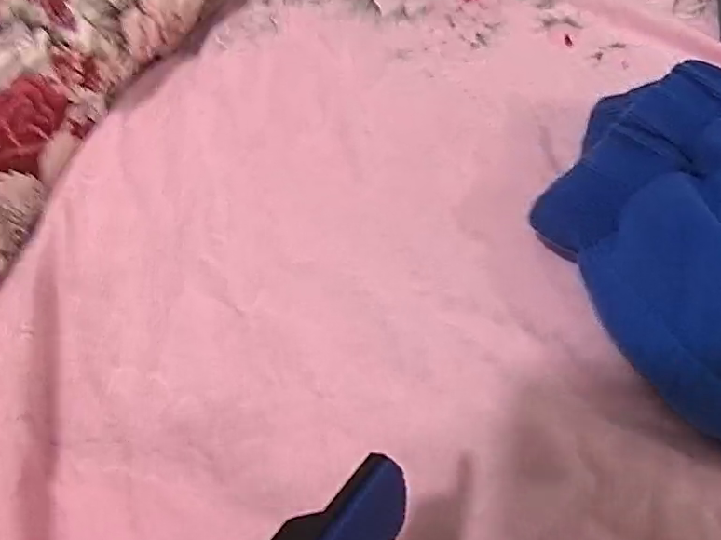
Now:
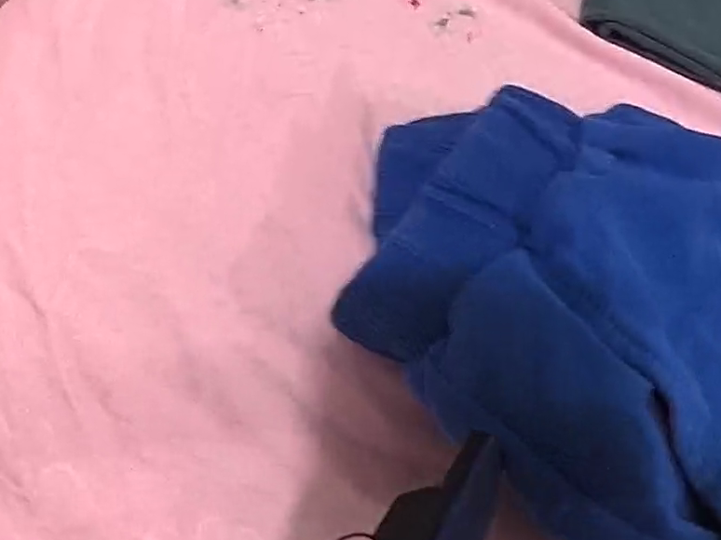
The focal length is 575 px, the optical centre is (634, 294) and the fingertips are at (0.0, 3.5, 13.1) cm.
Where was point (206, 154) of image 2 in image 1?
[397, 178]
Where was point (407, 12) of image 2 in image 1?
[563, 50]
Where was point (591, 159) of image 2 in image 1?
out of view
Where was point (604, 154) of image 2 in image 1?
out of view
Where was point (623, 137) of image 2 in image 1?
out of view
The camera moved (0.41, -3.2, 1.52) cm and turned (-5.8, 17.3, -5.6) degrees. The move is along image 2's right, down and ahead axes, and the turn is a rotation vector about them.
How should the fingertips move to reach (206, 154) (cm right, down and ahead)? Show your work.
Same point in image 1: (397, 178)
Lens distortion: too large to triangulate
Depth by eye ≈ 17.0 cm
Right of the camera ≈ -16.4 cm
Down from the camera ≈ -5.4 cm
From the fingertips = (right, down, depth) - fingertips = (-16.4, -5.4, 17.0) - (0.0, 3.5, 13.1) = (-16.4, -8.9, 3.9) cm
Would closing now pinch that exact spot? no
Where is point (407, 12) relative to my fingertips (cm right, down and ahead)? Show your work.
Same point in image 1: (563, 50)
Lens distortion: too large to triangulate
Depth by eye ≈ 24.9 cm
Right of the camera ≈ -11.5 cm
Down from the camera ≈ -14.3 cm
From the fingertips = (right, down, depth) - fingertips = (-11.5, -14.3, 24.9) - (0.0, 3.5, 13.1) = (-11.5, -17.8, 11.8) cm
Would closing now pinch that exact spot? no
